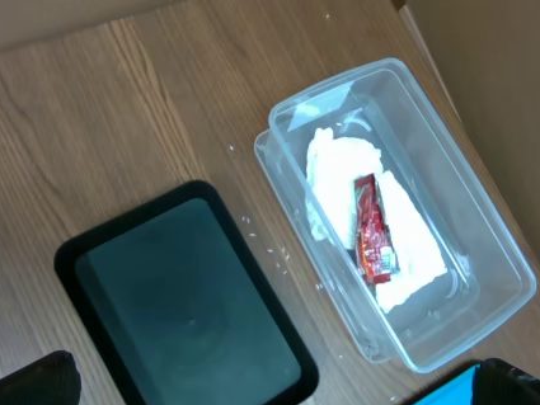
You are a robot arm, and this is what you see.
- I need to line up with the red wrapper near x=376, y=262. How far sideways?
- 11.8 cm to the right, more or less.
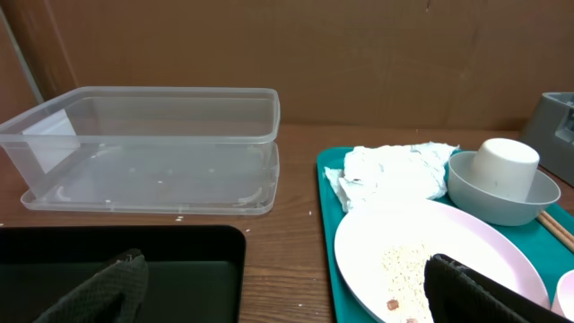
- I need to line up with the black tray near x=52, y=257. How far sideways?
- 23.2 cm to the left, more or less.
